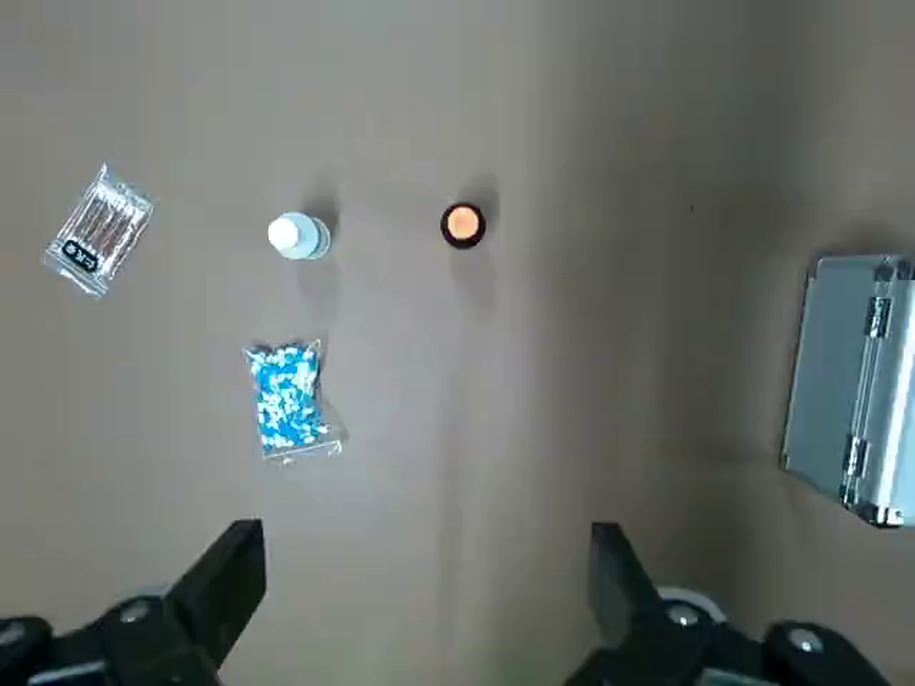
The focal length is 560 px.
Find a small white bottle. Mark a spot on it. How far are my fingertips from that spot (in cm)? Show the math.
Where the fingertips would meet: at (430, 531), depth ≈ 15.6 cm
Small white bottle: at (300, 236), depth ≈ 53.3 cm
Forward = object depth - fingertip depth = 53.3 - 15.6 = 37.7 cm
Right of the fingertips ≈ -14.5 cm
Down from the fingertips ≈ -16.1 cm
Straight-line distance = √(forward² + right² + down²) = √(37.7² + (-14.5)² + (-16.1)²) = 43.5 cm
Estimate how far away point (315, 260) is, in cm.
61.9
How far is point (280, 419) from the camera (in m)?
0.637
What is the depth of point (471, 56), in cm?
58.6
